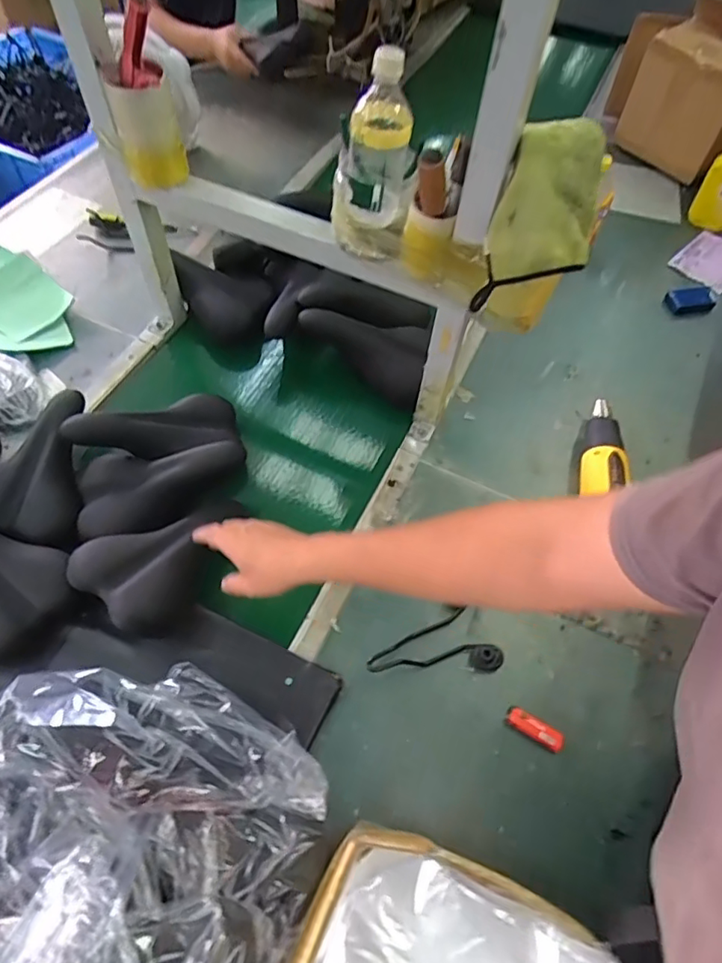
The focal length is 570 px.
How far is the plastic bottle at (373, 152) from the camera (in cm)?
68.3
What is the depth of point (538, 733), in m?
0.736
